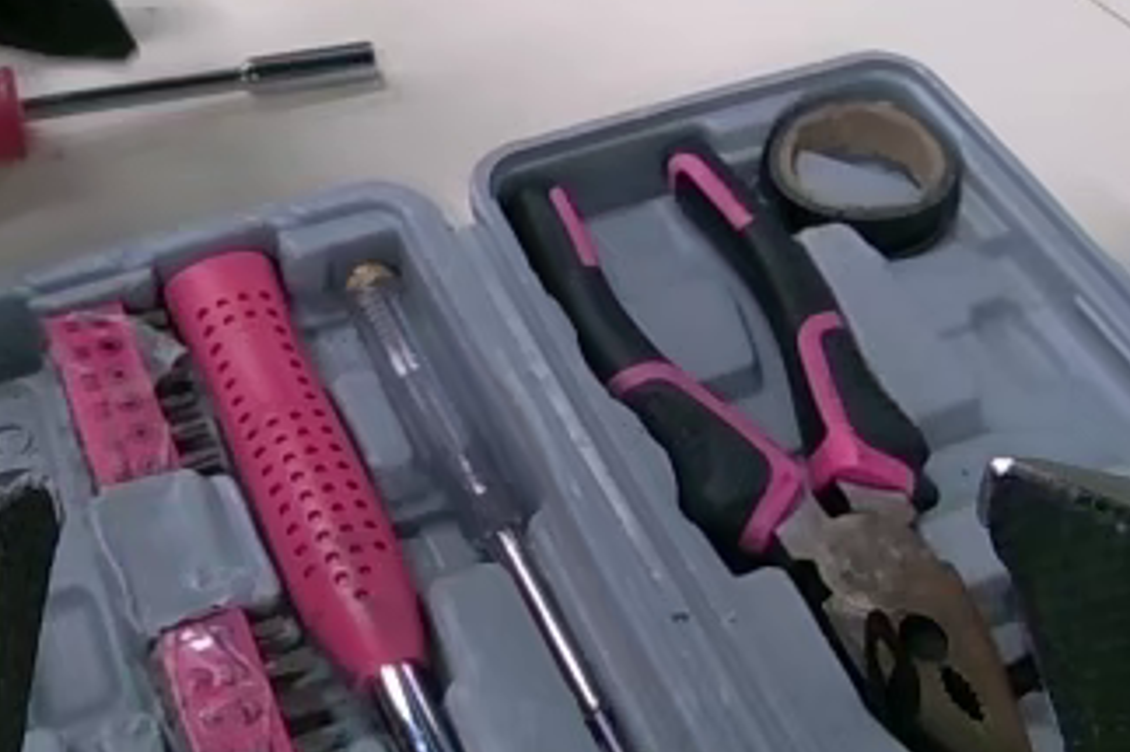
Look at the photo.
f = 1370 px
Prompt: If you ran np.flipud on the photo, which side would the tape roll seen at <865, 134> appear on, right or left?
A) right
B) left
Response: A

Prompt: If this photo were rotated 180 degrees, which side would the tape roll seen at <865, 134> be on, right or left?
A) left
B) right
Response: A

